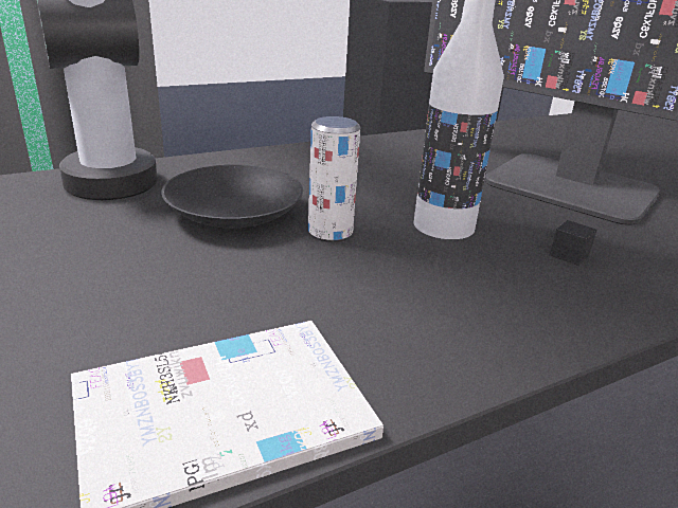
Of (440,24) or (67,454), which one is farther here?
(440,24)

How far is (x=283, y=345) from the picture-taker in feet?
1.52

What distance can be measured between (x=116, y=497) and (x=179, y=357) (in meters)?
0.13

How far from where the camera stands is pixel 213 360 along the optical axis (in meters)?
0.44

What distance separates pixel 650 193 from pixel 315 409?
656mm

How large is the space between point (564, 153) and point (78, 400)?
0.72 m

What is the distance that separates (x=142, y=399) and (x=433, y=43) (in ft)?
2.36

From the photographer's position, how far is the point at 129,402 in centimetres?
39.8

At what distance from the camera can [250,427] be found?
1.262 ft

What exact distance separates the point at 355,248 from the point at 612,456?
120.9 cm

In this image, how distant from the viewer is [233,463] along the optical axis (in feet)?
1.17

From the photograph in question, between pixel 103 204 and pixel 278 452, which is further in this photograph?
pixel 103 204

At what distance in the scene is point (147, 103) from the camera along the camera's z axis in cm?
233.9

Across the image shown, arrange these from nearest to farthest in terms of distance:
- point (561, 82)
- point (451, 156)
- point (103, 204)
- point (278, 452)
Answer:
point (278, 452) → point (451, 156) → point (103, 204) → point (561, 82)

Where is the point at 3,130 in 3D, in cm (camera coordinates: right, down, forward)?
(-126.9, -46.7, 214.0)

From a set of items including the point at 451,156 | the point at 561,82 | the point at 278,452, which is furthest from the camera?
the point at 561,82

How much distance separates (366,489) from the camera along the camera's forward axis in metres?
1.34

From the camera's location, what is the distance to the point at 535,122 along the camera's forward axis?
116.5cm

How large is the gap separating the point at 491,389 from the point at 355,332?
0.12 metres

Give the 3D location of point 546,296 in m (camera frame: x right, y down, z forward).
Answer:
(0.210, 0.044, 0.573)

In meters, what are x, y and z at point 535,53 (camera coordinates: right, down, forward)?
(0.280, -0.286, 0.804)

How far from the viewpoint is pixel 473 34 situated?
58.1cm
